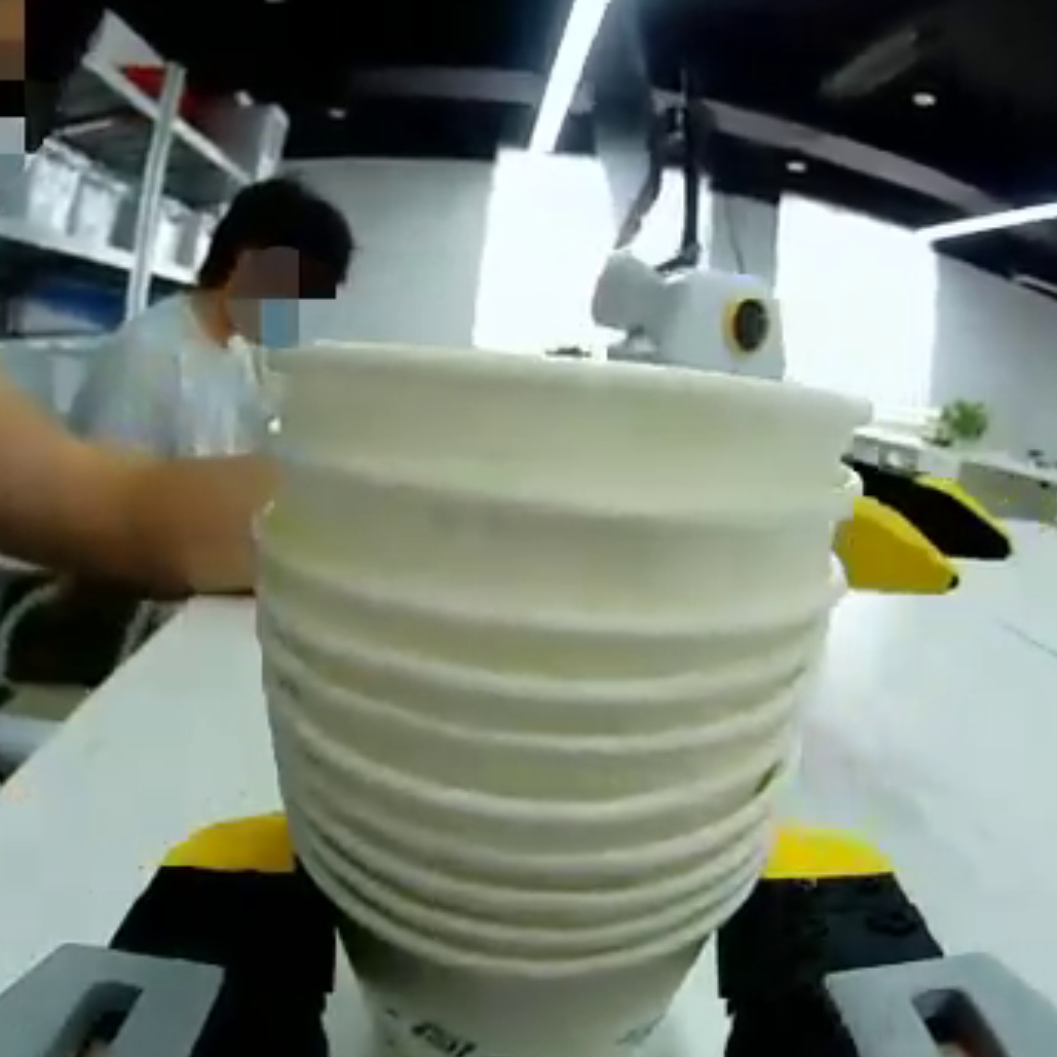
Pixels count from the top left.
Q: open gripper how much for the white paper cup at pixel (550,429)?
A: 1.1 cm
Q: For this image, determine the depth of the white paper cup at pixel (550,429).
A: 5.0 cm
